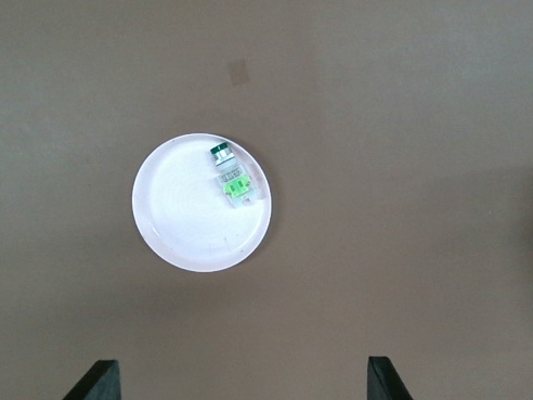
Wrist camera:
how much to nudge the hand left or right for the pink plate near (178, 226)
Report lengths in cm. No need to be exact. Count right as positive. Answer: -12
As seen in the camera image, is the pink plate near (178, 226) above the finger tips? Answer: Yes
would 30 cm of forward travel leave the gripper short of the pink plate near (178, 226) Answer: Yes
